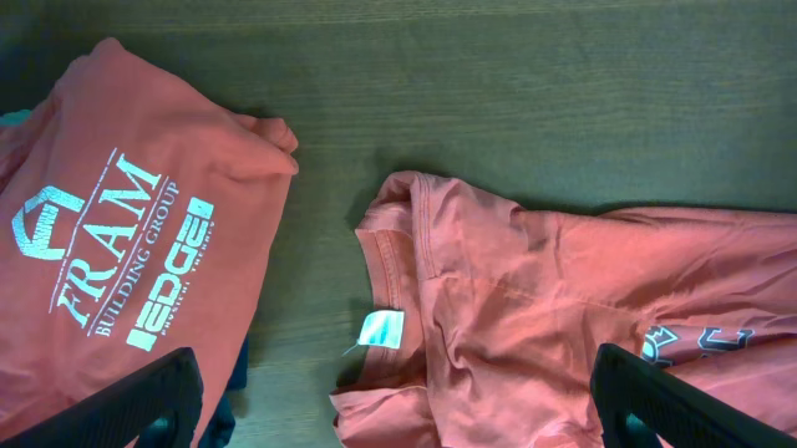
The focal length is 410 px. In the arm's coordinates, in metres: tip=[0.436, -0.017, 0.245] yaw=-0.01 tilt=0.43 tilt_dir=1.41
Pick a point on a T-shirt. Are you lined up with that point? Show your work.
T-shirt: at (145, 174)
Spot straight below the gripper: (377, 255)
Offset right in the image ≈ -0.140 m
Offset up in the image ≈ 0.058 m
Image right, in the arm's axes = (cos(yaw), sin(yaw)) = (cos(-0.01), sin(-0.01)) = (1.000, -0.010)
Image up, in the arm's axes = (-sin(yaw), cos(yaw)) = (0.010, 1.000)
Move = offset right × image right + offset up × image up = -0.140 × (1.000, -0.010) + 0.058 × (0.010, 1.000) = (-0.139, 0.059) m
New position = tip + move = (0.436, -0.017) + (-0.139, 0.059) = (0.297, 0.042) m
Distance to move = √((-0.139)² + 0.059²) = 0.151 m
Lined up (within 0.02 m)? 0.151 ≥ 0.02, so no
